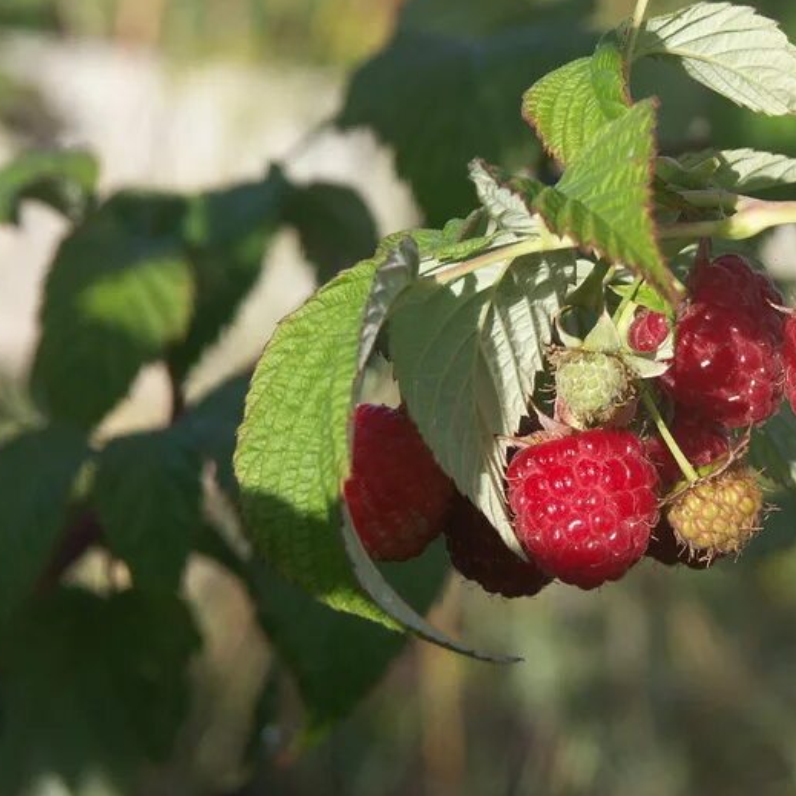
The breadth of the unripe green raspberry at (718, 514) is about 1.3 centimetres.
The estimated width of the dark red berry at (585, 505) is 1.8 centimetres.
In the real scene, the unripe green raspberry at (718, 514) and the berry stem at (667, 436) are separated by 1.2 centimetres, point to point.
At its longest, the red raspberry at (729, 345) measures roughly 2.1 centimetres.
